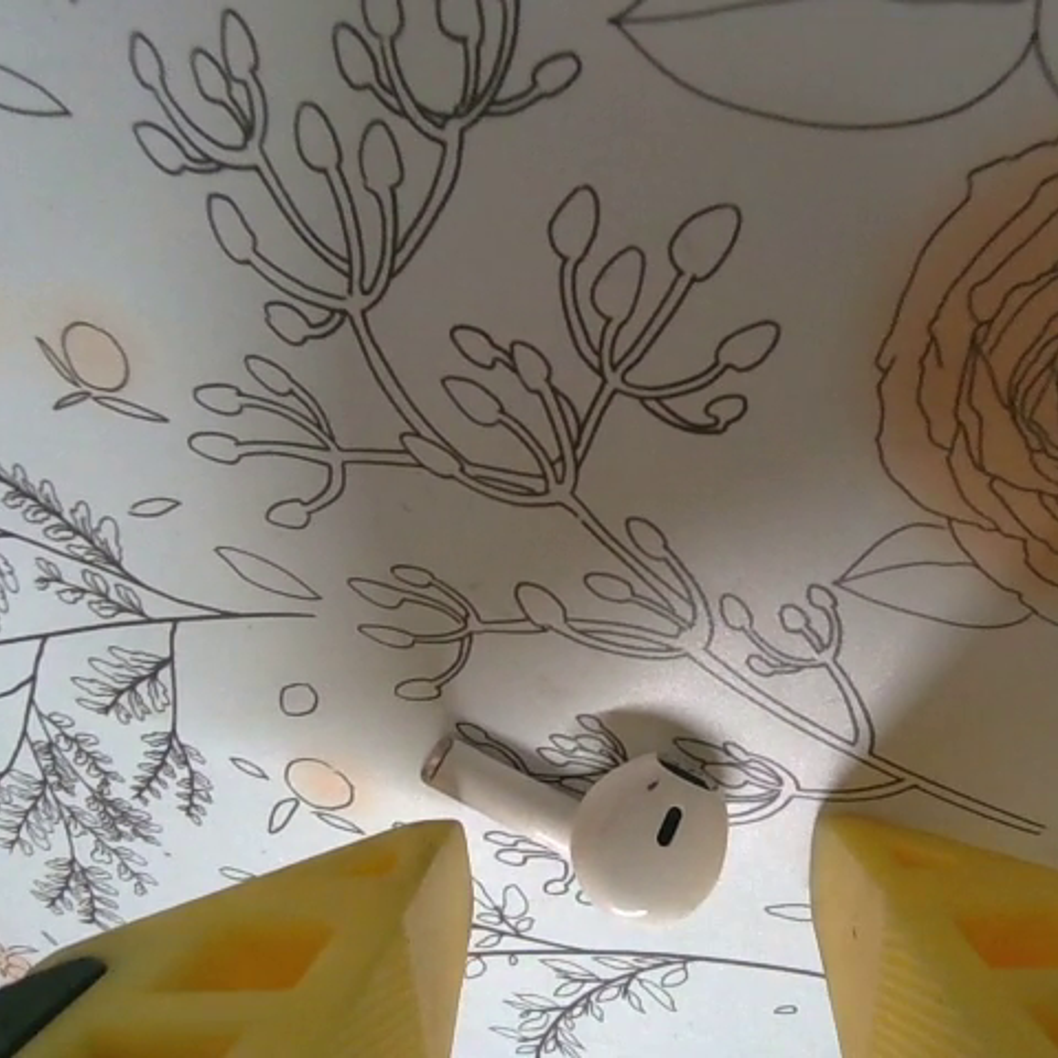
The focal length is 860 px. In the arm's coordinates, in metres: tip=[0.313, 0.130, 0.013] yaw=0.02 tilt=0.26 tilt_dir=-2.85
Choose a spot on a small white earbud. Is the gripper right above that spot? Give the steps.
Small white earbud: pixel (642, 838)
Where the gripper would land: (643, 856)
Offset right in the picture ≈ 0.001 m
Offset up in the picture ≈ 0.010 m
Picture right, in the arm's axes = (cos(yaw), sin(yaw)) = (cos(0.02), sin(0.02)) = (1.000, 0.020)
Picture up, in the arm's axes = (-sin(yaw), cos(yaw)) = (-0.020, 1.000)
Move = offset right * picture right + offset up * picture up = 0.001 * (1.000, 0.020) + 0.010 * (-0.020, 1.000) = (0.001, 0.010) m
Goal = tip + move = (0.313, 0.130) + (0.001, 0.010) = (0.314, 0.140) m
Distance to move = sqrt(0.001^2 + 0.010^2) = 0.010 m
Lined up (within 0.02 m)? 0.010 < 0.02, so yes
